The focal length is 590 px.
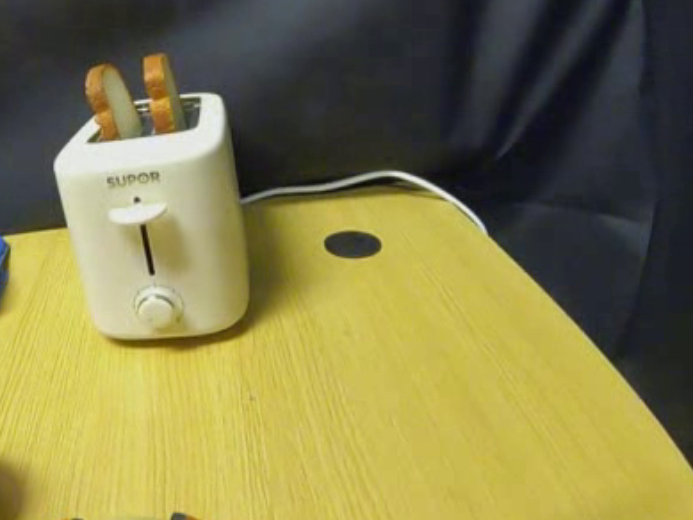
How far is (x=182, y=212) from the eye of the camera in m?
0.362

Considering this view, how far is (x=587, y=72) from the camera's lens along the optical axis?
635mm

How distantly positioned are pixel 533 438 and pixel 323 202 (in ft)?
1.357

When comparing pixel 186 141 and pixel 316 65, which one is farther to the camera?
pixel 316 65

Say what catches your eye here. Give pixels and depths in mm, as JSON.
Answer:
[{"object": "cream toaster", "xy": [148, 216], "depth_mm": 345}, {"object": "yellow wooden table", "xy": [410, 433], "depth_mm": 331}]

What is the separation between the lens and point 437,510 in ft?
0.912

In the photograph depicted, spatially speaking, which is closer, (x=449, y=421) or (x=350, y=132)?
(x=449, y=421)

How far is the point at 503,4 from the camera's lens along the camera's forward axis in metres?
0.571

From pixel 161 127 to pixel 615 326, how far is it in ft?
2.232

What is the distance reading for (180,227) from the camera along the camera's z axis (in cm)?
36.6

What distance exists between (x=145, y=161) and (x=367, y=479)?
0.257 meters

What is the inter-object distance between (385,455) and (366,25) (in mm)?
469

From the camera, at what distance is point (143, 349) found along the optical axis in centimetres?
40.5

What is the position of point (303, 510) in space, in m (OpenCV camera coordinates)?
(-0.013, 0.147, 0.276)

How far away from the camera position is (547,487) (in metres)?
0.291

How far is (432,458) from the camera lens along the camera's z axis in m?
0.313

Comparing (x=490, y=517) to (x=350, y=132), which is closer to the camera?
(x=490, y=517)

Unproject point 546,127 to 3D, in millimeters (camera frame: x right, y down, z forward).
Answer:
(257, -178, 660)
